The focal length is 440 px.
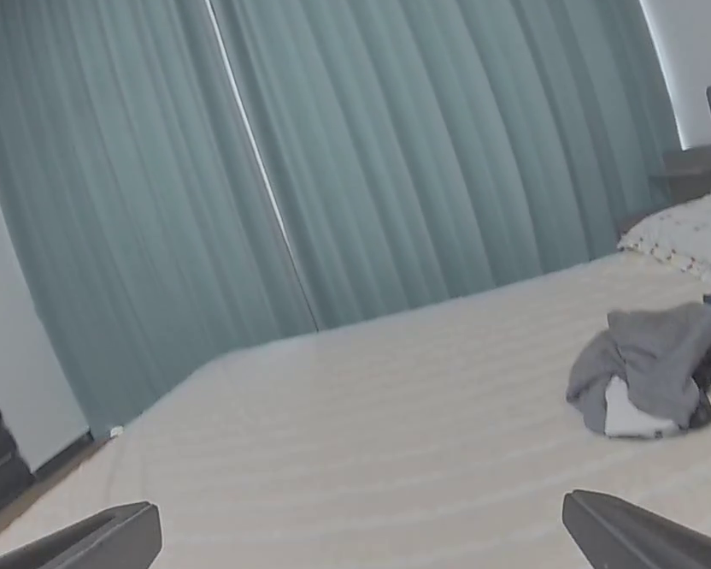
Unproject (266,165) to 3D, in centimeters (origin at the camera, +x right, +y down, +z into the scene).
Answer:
(-37.8, -50.3, 182.5)

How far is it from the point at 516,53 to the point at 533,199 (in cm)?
57.8

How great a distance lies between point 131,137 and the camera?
6.244ft

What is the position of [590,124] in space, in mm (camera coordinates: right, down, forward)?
(927, -628, 1572)

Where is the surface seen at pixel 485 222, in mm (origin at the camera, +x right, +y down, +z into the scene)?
(523, -245, 1730)

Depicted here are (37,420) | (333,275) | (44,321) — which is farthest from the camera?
(44,321)

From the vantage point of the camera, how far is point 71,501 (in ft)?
2.596

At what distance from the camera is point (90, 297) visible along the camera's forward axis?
2.146 metres

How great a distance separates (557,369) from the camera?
0.788 m

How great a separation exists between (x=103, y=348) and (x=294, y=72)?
5.676 ft

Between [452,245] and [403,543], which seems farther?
[452,245]

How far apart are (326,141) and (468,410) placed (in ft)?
4.342

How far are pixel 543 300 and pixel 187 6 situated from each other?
189.3 cm

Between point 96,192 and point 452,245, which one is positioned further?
point 96,192

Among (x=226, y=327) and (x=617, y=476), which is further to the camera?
(x=226, y=327)

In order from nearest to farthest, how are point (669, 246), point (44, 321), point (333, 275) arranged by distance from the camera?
point (669, 246) → point (333, 275) → point (44, 321)

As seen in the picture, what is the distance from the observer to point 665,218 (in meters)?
1.172

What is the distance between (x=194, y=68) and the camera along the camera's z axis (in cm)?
177.8

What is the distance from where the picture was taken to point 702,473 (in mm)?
412

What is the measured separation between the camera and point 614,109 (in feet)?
5.052

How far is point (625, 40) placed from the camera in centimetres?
145.2

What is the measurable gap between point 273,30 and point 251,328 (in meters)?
1.310

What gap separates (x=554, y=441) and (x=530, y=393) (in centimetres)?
15.8
